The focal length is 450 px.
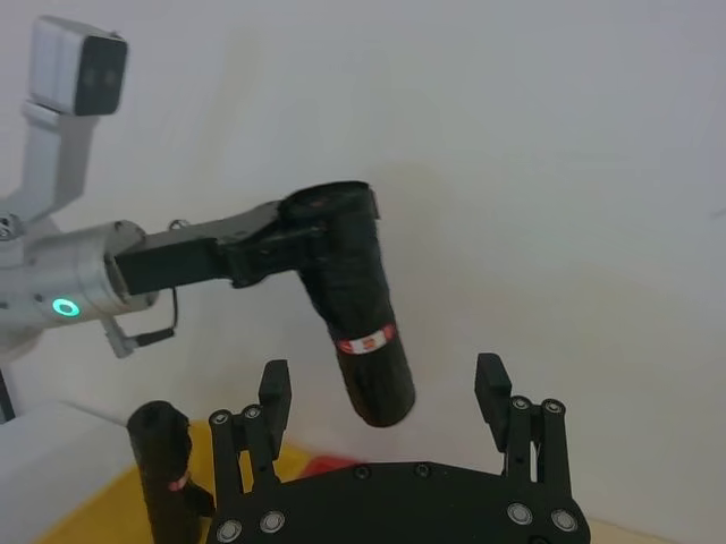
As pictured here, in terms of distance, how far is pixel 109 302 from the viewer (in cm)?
24.8

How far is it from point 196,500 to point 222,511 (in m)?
0.422

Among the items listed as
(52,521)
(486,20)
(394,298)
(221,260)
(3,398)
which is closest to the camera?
(221,260)

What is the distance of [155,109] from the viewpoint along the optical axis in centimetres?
45.7

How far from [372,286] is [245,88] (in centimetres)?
26.3

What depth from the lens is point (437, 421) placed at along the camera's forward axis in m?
0.431

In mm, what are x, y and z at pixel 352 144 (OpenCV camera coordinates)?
(-11, -110, 385)

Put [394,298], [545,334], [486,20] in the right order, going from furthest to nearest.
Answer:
[394,298]
[545,334]
[486,20]

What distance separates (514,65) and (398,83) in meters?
0.089

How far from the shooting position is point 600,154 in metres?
0.307

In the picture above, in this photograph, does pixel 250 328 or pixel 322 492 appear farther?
pixel 250 328

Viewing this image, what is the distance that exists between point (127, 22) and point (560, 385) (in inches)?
20.80

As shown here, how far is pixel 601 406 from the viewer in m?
0.358

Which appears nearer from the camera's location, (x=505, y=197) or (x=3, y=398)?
(x=505, y=197)

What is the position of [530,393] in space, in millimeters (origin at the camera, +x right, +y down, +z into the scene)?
(142, 105, 382)

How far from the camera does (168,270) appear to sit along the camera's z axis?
244 mm

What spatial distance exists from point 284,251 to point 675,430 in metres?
0.327

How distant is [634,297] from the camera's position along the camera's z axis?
12.67 inches

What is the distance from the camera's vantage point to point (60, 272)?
242 mm

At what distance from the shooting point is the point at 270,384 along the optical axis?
158 mm

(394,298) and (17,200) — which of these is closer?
(17,200)

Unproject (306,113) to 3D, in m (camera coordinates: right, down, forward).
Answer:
(-0.051, -0.139, 0.393)

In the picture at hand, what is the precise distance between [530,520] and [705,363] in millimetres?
301
